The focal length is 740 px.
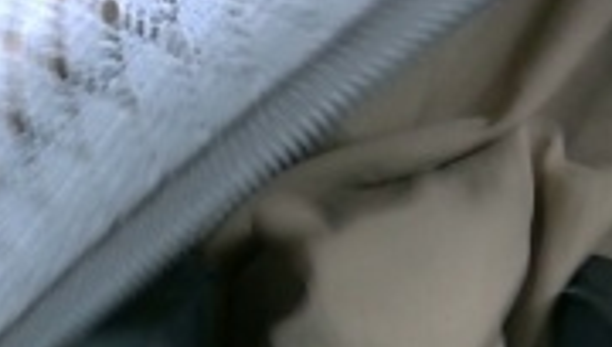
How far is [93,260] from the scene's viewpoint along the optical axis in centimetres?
8.1

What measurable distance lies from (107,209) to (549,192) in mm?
56

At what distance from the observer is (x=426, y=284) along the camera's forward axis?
0.274 ft

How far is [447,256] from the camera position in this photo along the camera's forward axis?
0.280ft

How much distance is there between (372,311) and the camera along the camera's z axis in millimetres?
82

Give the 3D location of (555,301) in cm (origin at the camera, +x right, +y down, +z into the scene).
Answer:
(3.1, 1.6, 9.0)

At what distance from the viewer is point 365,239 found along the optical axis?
0.285 feet

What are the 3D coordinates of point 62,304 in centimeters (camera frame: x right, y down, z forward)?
(-2.7, 1.5, 8.2)

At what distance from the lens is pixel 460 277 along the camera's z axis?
0.084 metres

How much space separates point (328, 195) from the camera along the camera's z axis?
9.2cm

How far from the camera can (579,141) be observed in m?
0.110

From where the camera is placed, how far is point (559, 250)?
92 mm

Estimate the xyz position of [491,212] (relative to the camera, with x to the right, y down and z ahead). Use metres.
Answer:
(0.022, 0.005, 0.089)
